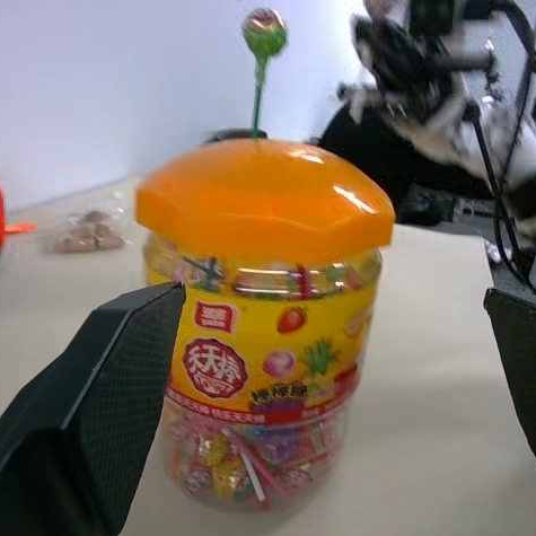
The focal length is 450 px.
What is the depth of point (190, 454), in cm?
24.5
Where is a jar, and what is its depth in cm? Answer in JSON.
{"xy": [271, 228], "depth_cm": 17.9}
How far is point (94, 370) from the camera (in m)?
0.062
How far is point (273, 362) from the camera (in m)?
0.205
